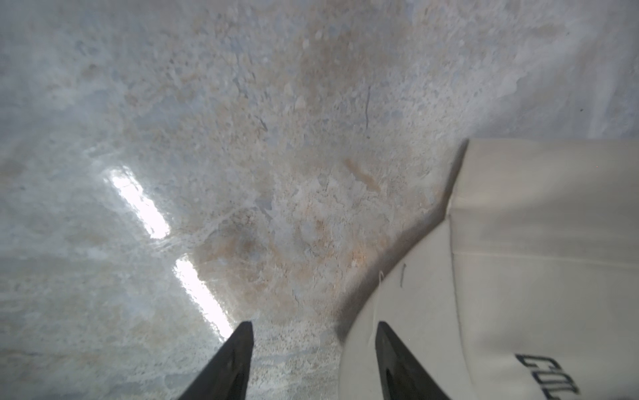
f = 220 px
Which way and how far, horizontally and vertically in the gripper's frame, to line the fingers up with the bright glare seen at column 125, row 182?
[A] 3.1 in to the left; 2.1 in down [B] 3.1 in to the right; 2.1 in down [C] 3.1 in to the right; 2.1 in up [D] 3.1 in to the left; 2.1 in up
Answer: [D]
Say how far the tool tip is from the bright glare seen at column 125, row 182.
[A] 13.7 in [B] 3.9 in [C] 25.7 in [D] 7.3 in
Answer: [B]
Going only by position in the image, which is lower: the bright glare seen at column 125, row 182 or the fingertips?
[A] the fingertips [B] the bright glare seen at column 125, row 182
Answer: [A]
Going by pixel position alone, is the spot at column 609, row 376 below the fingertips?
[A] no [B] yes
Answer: [B]
